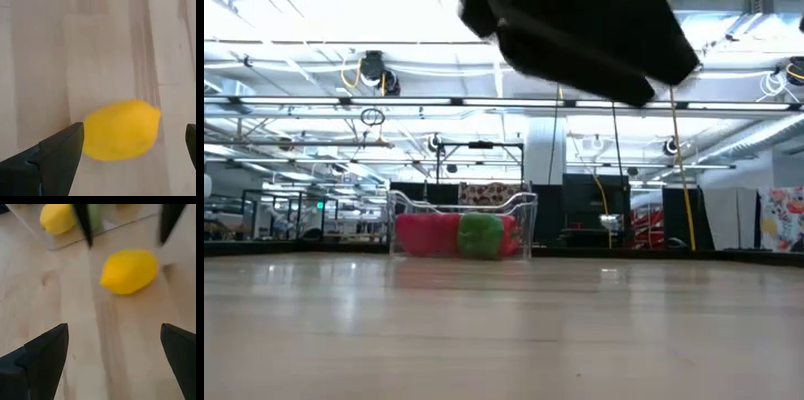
[request] Let me know the depth of the lemon at (x=120, y=129). (in inches) Just the number.
[reply] 5.5
[request] Let me know the depth of the point at (x=194, y=187). (in inches) Just the number.
[reply] 7.2
[request] Let me know the depth of the point at (x=151, y=86). (in inches) Just the number.
[reply] 7.4
[request] Let me know the depth of the point at (x=133, y=93). (in inches) Just the number.
[reply] 7.3
